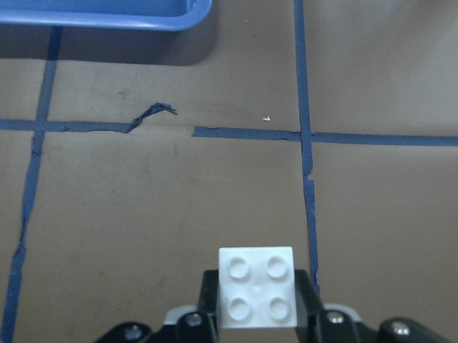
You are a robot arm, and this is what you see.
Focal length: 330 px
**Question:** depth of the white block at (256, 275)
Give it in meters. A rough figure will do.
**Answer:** approx. 0.14 meters

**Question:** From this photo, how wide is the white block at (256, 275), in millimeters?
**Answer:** approx. 30 millimeters

